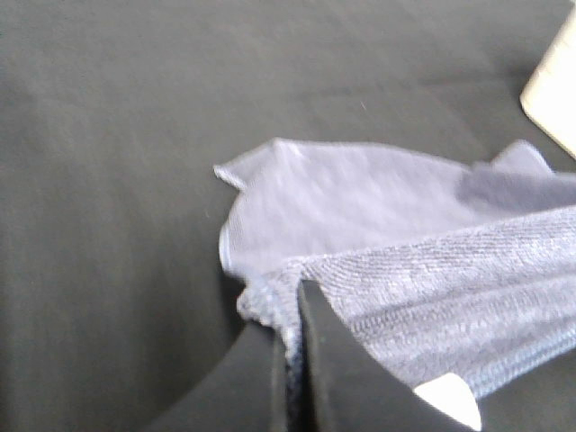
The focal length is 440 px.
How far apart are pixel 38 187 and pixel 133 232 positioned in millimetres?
70

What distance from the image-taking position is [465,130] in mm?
450

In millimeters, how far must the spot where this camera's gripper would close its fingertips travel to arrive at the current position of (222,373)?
46

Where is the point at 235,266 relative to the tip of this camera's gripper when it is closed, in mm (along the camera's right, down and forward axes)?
(-32, 12, 155)

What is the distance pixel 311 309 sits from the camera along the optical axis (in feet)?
0.322

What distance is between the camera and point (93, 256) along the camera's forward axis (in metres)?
0.264

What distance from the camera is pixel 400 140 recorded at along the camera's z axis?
41.3 cm

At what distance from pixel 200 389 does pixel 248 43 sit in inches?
17.35

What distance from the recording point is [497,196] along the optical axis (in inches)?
14.35

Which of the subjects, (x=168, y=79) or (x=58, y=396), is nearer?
(x=58, y=396)

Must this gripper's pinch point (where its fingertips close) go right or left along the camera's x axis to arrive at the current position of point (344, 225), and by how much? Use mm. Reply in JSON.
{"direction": "right", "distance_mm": 42}

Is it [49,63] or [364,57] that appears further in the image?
[364,57]

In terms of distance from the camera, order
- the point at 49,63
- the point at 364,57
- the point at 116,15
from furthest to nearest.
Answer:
the point at 364,57, the point at 116,15, the point at 49,63

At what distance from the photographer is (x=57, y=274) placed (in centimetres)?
25.1

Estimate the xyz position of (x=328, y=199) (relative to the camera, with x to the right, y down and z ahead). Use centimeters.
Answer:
(3.2, 0.2, 33.4)

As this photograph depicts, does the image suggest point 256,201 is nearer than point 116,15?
Yes

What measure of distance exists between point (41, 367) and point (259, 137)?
0.736ft

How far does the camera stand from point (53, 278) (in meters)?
0.250

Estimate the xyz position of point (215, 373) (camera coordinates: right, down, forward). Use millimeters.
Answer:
(-12, 30, 76)

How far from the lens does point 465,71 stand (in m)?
0.536

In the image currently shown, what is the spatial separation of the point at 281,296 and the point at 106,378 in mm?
159

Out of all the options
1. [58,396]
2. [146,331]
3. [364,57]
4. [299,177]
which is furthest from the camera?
[364,57]

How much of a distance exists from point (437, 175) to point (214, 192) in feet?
0.615

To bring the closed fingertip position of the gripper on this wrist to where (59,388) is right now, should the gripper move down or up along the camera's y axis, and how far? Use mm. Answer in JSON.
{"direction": "down", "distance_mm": 60}

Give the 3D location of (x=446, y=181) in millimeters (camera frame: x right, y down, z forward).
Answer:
(134, -13, 373)

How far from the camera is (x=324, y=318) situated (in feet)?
0.311
